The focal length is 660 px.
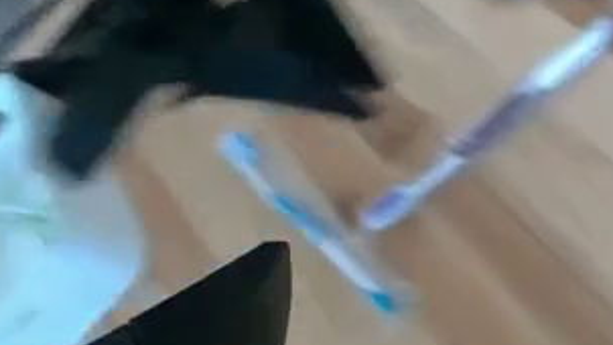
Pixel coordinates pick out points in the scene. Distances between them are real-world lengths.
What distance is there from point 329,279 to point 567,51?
19.1cm

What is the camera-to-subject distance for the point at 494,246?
34.1 centimetres

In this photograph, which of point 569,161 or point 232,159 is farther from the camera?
point 232,159

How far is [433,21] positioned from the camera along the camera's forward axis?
1.341 ft

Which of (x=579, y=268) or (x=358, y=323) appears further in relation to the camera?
(x=358, y=323)

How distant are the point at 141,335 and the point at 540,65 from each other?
32.6 centimetres

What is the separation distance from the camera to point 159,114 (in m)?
0.545

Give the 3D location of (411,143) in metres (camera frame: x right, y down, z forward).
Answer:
(0.064, -0.018, 0.393)

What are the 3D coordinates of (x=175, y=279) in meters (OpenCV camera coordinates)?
(-0.089, 0.074, 0.479)

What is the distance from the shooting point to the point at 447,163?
37.2 cm

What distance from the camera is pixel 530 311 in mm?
319

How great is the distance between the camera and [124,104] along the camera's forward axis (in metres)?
0.205

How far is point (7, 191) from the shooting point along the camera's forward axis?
603mm

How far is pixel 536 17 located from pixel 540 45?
0.019 m

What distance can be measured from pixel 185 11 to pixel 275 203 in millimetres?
222

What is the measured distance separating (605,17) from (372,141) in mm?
155

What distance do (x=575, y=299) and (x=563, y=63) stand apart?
12.8 cm

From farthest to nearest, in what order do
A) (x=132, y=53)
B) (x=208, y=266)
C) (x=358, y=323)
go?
(x=208, y=266) > (x=358, y=323) > (x=132, y=53)

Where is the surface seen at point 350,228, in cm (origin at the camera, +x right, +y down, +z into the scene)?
(2.8, 3.4, 40.2)

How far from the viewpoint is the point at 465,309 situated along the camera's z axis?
34.1 centimetres

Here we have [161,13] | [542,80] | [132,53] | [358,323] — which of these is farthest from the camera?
[358,323]

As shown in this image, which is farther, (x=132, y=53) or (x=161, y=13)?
(x=161, y=13)

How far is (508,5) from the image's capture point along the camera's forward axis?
378 millimetres
